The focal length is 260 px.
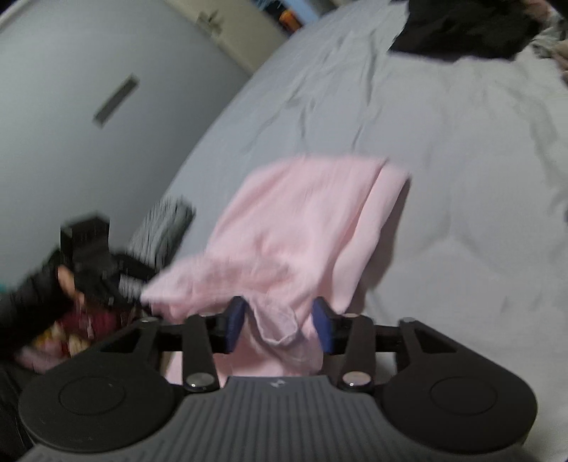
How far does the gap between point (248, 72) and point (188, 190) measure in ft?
5.93

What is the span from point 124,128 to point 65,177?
515 millimetres

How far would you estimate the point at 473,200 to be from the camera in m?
0.19

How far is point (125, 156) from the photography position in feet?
4.80

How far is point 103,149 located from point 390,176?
1770 mm

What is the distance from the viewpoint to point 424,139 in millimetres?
259

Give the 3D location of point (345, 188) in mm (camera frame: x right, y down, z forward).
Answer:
(57, -46, 230)

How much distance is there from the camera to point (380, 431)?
3.7 centimetres

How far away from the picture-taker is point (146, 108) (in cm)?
150.2

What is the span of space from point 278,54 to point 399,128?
1098 millimetres

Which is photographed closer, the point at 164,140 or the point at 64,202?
the point at 64,202

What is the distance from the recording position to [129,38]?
1283 mm

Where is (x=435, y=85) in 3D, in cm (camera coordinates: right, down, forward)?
(22.0, -22.0, 28.5)

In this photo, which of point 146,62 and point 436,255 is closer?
point 436,255

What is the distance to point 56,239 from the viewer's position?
3.972 ft

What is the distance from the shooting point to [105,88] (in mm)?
1280

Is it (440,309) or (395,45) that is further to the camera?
(395,45)

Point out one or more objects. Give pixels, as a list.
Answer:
- black garment (465,28)
